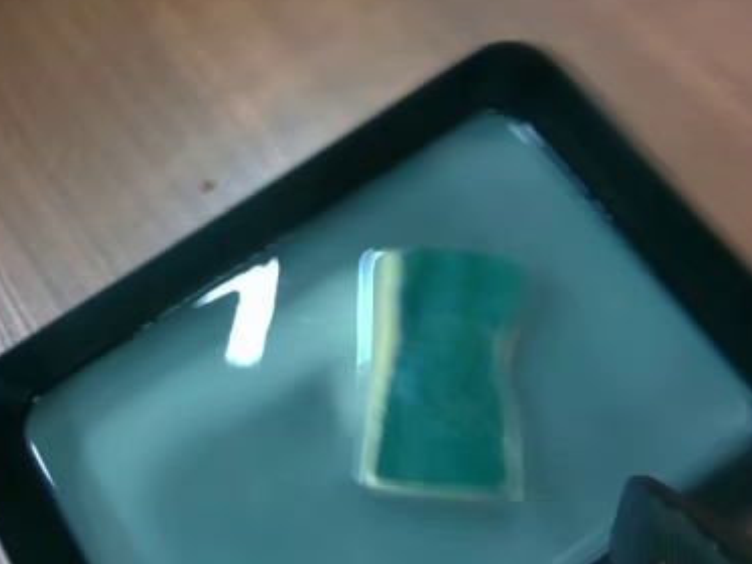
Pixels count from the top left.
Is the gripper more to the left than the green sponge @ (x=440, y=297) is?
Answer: Yes
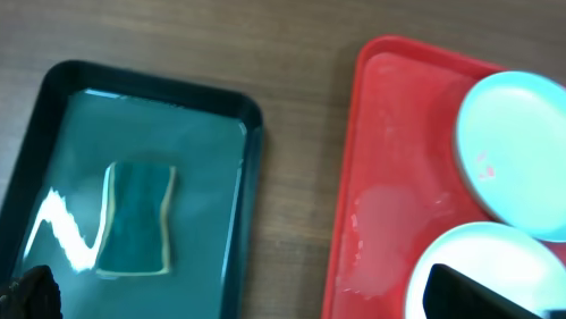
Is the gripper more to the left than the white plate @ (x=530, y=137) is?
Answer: Yes
